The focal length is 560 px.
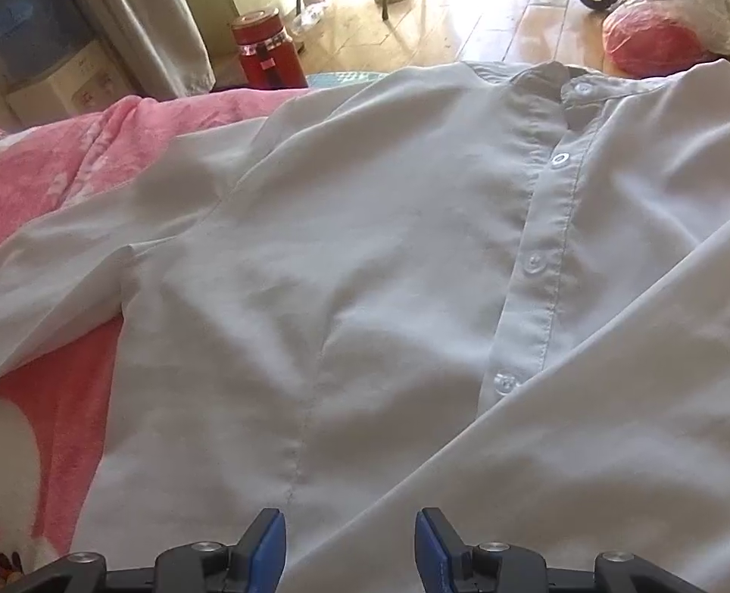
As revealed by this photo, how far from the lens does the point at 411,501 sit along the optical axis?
0.196m

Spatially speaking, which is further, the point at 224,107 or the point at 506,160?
the point at 224,107

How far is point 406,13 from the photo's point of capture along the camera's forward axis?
176.0 centimetres

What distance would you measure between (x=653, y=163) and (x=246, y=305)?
8.93 inches

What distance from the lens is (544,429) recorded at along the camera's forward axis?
196 mm

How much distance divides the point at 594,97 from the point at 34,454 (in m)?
0.403

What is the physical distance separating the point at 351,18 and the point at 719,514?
6.504 ft

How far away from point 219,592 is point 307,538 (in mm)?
125

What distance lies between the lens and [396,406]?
0.730 ft

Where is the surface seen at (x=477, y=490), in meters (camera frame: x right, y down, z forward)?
(0.041, 0.069, 0.192)

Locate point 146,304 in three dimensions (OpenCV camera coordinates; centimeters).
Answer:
(-11.8, 0.2, 29.1)

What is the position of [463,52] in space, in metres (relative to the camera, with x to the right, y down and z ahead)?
(0.272, -0.693, 1.476)

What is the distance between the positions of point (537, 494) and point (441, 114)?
237 millimetres

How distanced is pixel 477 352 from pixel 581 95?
201 mm

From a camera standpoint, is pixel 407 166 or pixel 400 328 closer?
pixel 400 328

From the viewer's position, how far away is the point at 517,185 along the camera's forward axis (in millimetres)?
288

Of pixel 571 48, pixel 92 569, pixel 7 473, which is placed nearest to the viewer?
pixel 92 569

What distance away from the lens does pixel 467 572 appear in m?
0.090

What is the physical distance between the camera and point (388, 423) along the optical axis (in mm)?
219

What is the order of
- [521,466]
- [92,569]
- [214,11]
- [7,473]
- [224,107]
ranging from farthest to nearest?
[214,11] > [224,107] > [7,473] > [521,466] > [92,569]

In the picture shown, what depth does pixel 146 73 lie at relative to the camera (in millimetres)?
1483

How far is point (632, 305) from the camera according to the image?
21.5cm

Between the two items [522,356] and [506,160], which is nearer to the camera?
[522,356]
